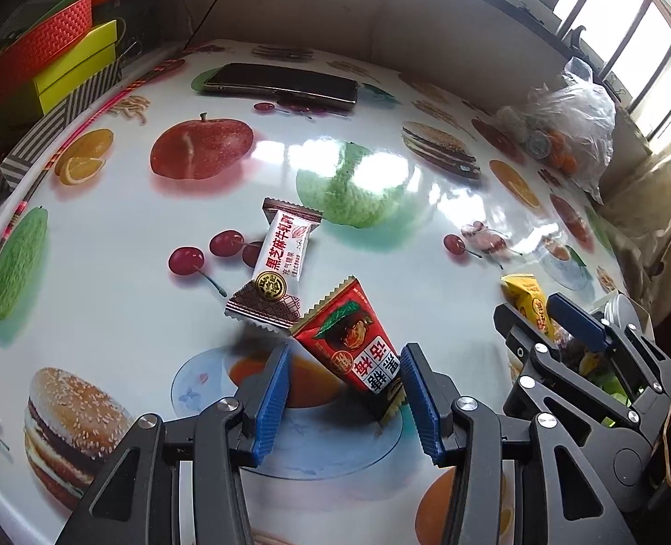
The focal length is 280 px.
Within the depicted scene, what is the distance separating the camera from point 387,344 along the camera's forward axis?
4.67 inches

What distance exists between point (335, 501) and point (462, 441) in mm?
76

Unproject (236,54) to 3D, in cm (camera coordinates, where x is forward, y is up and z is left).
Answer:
(28.9, 30.8, 14.1)

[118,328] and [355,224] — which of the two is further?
[355,224]

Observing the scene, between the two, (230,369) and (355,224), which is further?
(355,224)

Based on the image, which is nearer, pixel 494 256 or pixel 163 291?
pixel 163 291

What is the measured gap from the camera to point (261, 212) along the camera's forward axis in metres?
0.164

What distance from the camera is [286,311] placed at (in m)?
0.125

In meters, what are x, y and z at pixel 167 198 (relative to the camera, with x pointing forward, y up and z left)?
(0.154, 0.048, 0.108)

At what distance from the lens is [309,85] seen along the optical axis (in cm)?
24.7

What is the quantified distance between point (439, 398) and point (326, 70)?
14.96 inches

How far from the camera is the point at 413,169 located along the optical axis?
0.222 meters

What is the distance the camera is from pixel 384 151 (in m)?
0.225

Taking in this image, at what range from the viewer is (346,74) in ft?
1.005

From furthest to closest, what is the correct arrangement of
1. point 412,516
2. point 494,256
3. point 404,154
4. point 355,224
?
point 404,154
point 494,256
point 355,224
point 412,516

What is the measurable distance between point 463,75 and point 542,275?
15.24 inches

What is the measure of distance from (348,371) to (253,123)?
205 mm

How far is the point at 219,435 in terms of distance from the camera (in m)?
0.063

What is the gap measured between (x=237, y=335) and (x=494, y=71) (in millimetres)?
552

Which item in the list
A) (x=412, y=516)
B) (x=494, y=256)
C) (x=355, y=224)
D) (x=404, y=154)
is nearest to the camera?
(x=412, y=516)

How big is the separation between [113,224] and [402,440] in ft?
0.682

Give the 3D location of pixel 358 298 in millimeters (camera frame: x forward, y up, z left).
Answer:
(115, -11, -9)

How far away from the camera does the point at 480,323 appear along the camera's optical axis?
162 millimetres
